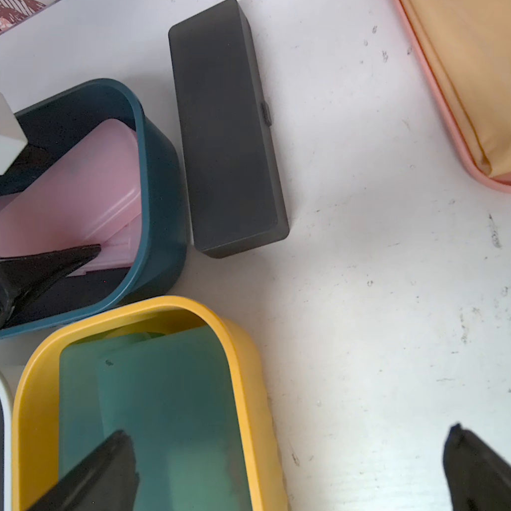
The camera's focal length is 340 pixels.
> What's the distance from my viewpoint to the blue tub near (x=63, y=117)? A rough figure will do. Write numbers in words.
two hundred seventy-eight millimetres
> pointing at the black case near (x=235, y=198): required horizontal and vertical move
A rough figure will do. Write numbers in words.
forty millimetres to the left, fourteen millimetres up
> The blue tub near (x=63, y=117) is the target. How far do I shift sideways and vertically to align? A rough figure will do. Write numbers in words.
one hundred eighty-nine millimetres to the left, sixty millimetres up
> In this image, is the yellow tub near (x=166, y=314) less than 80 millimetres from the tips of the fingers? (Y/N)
N
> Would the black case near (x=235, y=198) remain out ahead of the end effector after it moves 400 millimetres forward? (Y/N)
N
